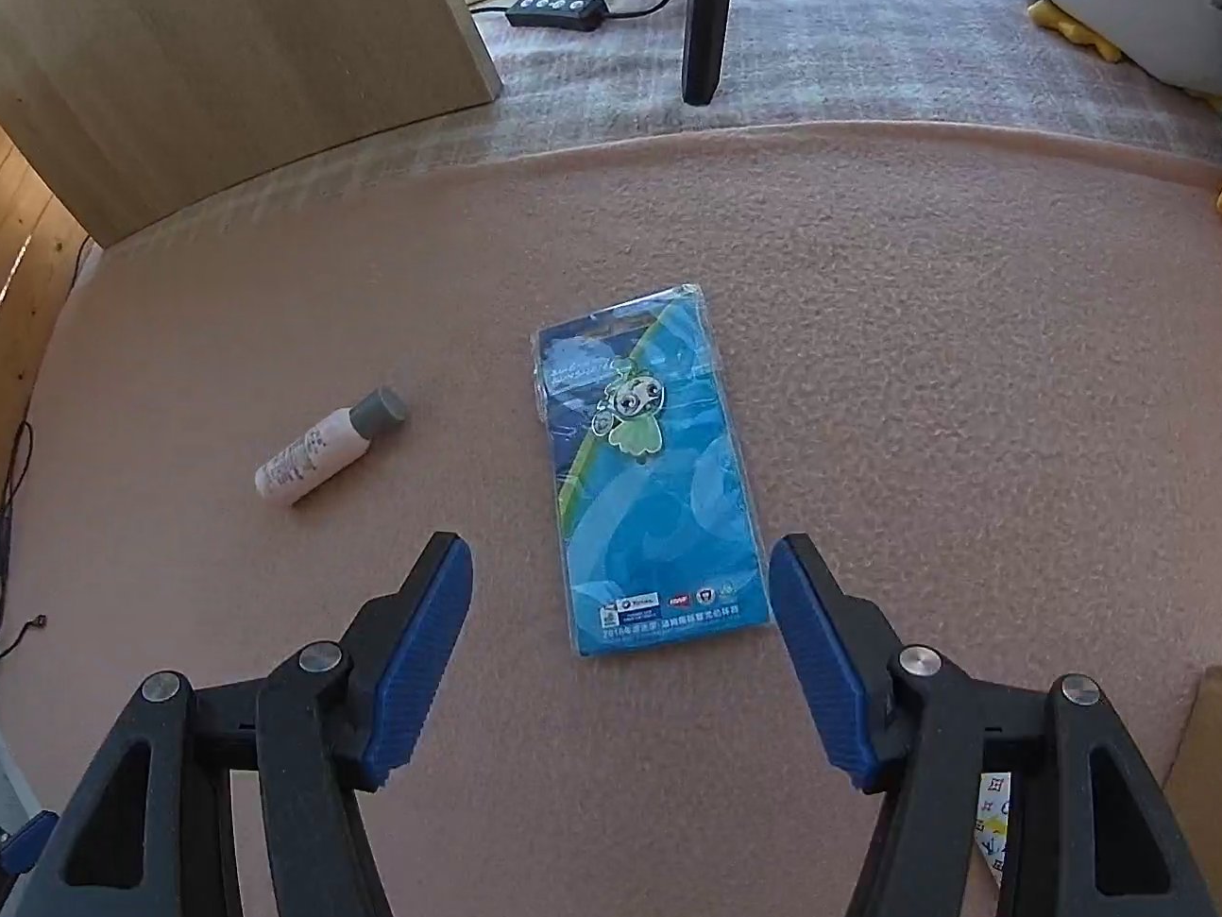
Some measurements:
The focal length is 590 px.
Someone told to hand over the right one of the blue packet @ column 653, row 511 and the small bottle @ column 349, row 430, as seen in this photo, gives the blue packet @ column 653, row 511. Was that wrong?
no
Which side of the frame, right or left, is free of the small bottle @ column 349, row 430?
right
